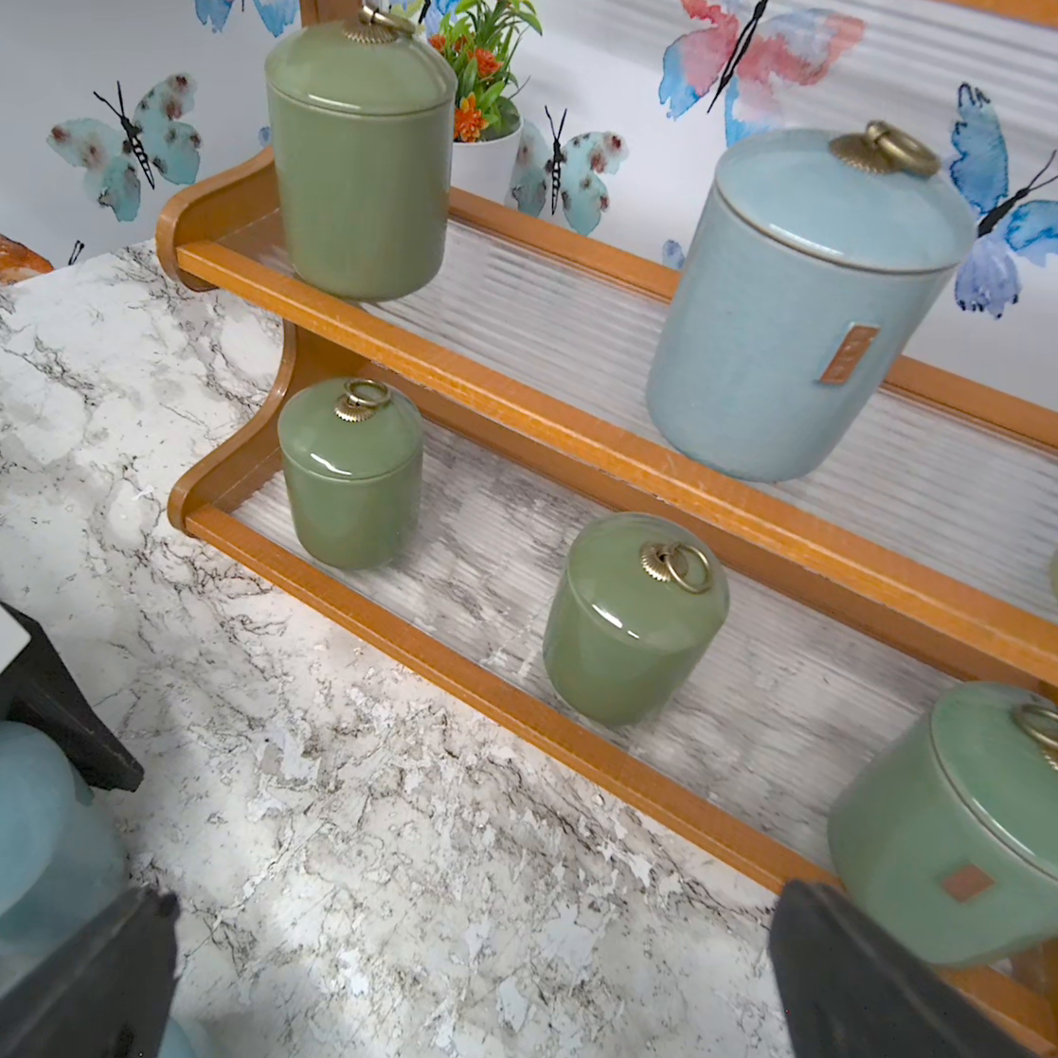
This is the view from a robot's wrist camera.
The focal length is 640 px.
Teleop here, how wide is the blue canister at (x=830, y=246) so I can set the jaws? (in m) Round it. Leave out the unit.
0.07
